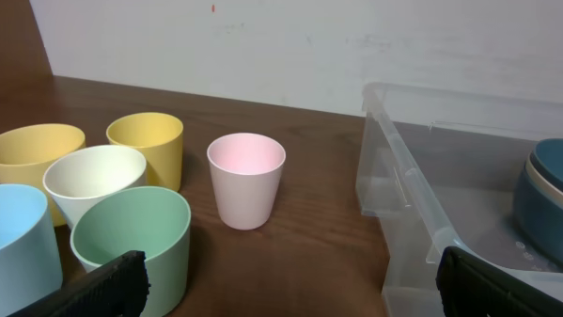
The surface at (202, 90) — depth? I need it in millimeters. 630 millimeters
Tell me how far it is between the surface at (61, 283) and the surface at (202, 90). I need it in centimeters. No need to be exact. 45 centimeters
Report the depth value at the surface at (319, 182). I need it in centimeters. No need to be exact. 42 centimeters
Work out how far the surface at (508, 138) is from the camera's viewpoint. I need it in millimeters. 373 millimeters
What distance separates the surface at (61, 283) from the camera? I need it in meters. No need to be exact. 0.26 meters
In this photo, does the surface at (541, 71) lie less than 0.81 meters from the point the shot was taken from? Yes
